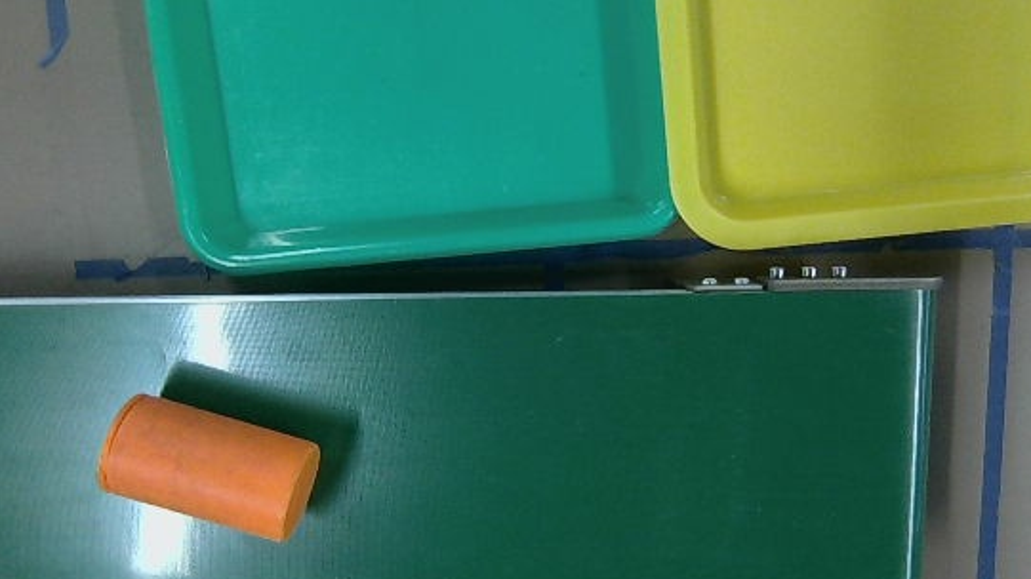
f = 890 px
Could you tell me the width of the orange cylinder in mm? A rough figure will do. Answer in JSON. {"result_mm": 45}
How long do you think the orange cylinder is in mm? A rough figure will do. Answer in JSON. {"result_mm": 90}
